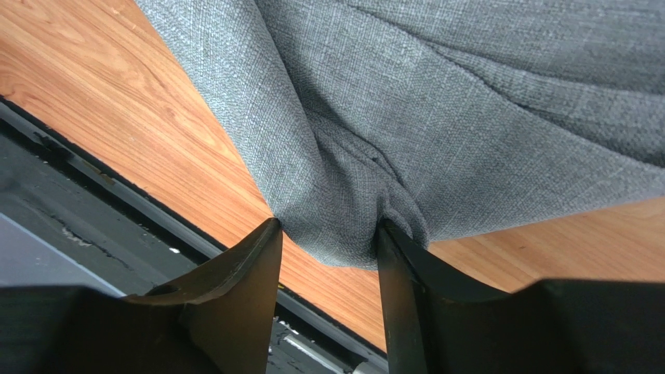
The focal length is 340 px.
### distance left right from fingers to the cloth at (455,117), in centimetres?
right by 4.4 cm

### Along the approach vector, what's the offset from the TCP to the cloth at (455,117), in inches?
0.3 in

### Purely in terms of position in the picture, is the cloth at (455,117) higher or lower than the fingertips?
higher

